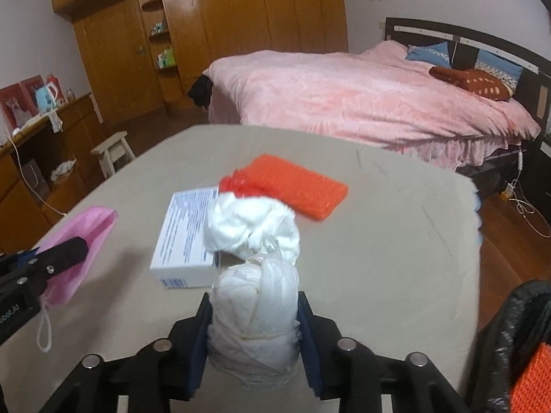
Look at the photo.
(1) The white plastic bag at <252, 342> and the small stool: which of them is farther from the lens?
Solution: the small stool
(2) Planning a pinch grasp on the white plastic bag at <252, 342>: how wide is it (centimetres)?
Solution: 3.3 centimeters
